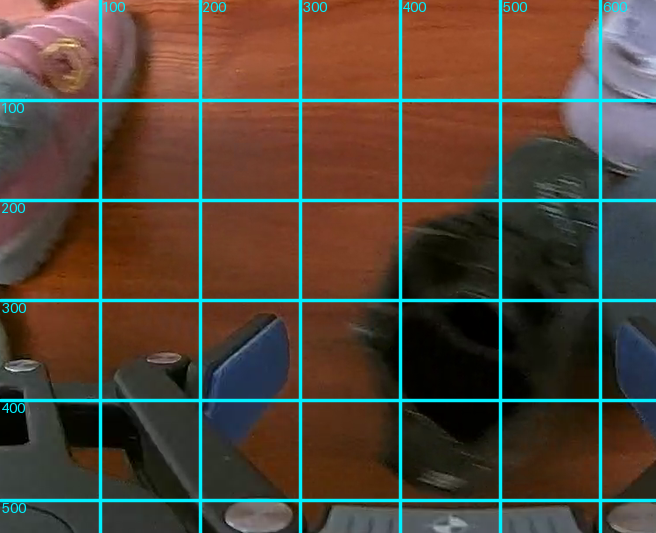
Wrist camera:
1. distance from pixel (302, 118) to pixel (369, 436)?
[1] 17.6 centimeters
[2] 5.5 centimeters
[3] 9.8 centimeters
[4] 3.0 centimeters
1
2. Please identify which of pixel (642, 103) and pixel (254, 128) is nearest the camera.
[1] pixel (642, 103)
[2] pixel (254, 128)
1
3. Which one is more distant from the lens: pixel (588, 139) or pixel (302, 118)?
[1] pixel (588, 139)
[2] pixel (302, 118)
2
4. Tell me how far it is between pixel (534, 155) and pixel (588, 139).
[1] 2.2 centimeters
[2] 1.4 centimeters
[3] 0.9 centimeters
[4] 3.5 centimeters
4
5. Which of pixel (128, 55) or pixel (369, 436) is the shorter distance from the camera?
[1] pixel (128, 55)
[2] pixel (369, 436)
2
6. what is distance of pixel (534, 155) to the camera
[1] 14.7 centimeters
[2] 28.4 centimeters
2
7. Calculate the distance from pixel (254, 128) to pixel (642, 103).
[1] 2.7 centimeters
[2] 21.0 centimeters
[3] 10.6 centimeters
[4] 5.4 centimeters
2
